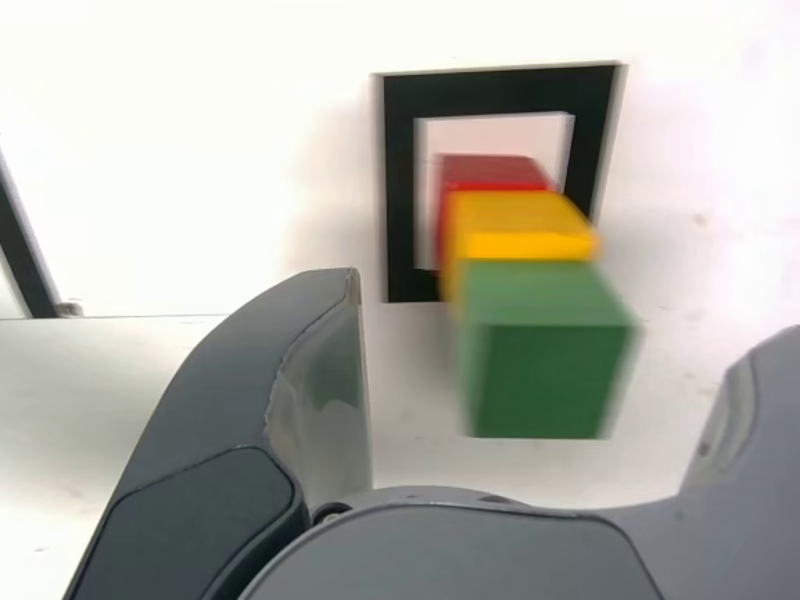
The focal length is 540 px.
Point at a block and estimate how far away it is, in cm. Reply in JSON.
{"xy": [545, 334], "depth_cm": 14.4}
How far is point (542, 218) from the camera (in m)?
0.177
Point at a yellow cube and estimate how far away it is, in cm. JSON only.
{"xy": [509, 226], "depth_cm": 17.2}
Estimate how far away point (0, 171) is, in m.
0.244
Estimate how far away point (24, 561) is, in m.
0.403
